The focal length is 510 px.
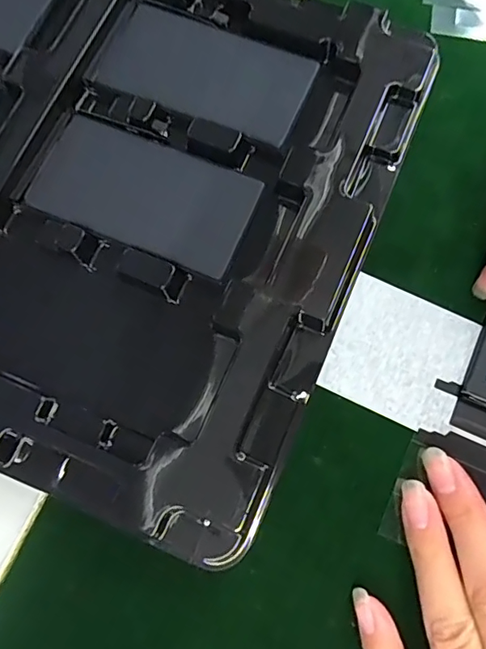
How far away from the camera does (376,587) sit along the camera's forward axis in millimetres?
177

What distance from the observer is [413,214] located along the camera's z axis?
0.710ft

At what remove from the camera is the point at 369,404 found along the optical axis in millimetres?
196

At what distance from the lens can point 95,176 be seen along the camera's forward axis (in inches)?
7.87

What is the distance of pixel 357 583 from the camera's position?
0.583ft

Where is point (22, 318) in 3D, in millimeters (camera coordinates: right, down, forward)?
(-81, -2, 191)

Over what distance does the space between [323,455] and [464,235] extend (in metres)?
0.111

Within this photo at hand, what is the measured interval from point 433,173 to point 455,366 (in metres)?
0.086

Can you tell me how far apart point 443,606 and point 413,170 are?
170 mm

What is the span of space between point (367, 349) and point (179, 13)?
16.1 centimetres

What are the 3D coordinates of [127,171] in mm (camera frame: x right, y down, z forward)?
(-45, -59, 201)

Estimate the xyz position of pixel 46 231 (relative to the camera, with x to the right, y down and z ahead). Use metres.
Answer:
(-0.074, -0.035, 0.196)

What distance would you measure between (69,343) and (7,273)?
0.035 meters

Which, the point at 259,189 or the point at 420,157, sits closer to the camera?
the point at 259,189

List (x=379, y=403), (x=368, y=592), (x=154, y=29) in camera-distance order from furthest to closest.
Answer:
(x=154, y=29)
(x=379, y=403)
(x=368, y=592)

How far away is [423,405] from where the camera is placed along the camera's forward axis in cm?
19.6

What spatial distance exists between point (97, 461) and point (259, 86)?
0.507ft

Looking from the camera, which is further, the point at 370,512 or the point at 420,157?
the point at 420,157

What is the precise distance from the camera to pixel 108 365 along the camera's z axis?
0.623 ft

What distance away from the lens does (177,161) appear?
20.1 centimetres

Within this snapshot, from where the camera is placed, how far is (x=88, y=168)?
0.201 metres

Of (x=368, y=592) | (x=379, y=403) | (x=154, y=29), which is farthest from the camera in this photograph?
(x=154, y=29)

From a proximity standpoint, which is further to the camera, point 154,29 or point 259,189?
point 154,29
